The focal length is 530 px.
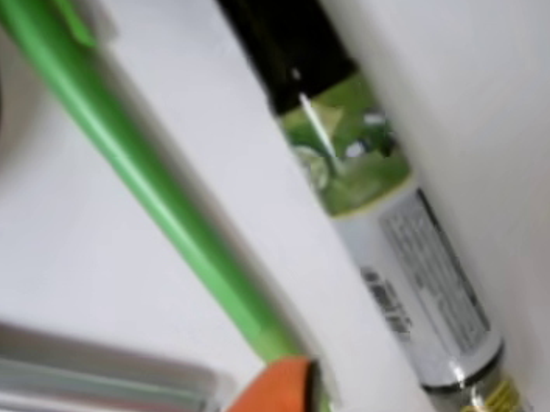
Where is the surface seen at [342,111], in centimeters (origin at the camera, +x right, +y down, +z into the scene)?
(1.2, -1.7, 9.6)

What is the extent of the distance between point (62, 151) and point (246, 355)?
0.179ft

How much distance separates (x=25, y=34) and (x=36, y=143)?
19 millimetres

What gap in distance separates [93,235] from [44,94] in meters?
0.027

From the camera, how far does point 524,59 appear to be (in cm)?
11.5

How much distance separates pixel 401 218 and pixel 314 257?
25mm

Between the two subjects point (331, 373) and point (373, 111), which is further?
point (331, 373)

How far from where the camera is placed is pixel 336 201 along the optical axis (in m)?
0.101

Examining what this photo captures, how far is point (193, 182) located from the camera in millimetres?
111

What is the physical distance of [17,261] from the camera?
11.0 cm

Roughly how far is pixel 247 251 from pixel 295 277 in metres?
0.012

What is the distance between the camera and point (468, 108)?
0.115m

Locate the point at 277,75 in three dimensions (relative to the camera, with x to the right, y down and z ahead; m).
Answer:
(0.001, -0.023, 0.096)

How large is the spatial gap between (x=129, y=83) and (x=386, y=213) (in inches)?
2.09

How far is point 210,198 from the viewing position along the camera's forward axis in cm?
11.2

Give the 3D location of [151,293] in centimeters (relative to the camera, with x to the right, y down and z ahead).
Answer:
(-2.5, 1.8, 11.4)

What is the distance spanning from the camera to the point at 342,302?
12.0 centimetres

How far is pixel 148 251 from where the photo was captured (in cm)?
11.2

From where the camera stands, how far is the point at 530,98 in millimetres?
116
